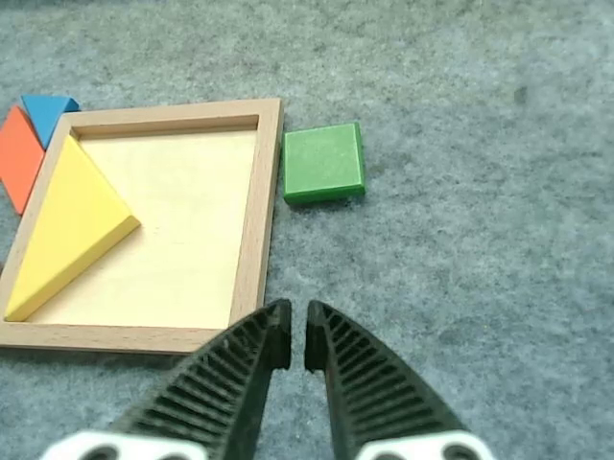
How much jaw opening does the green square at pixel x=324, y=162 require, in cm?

Approximately 3.4 cm.

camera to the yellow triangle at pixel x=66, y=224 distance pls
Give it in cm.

Approximately 19.5 cm.

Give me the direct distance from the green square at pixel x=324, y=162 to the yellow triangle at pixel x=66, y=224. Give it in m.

Approximately 0.119 m.

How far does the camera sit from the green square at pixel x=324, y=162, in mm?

Approximately 187 mm.

